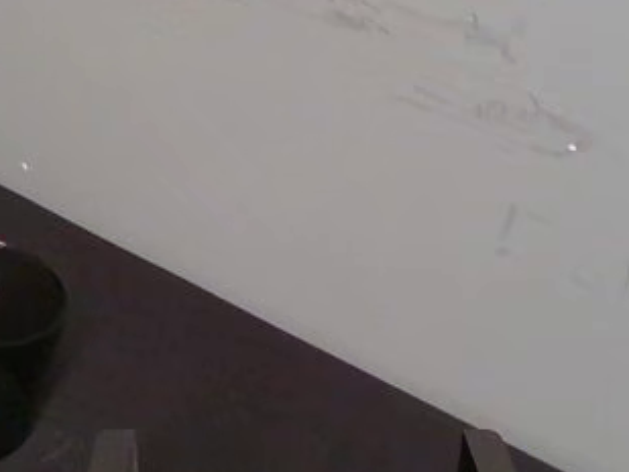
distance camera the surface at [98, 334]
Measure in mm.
About 384 mm

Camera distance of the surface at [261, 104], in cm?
About 41.5 cm

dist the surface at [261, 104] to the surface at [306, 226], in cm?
About 7.0 cm

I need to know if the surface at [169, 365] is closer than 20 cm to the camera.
No

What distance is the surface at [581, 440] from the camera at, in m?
About 0.439 m

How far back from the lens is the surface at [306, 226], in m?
About 0.433 m

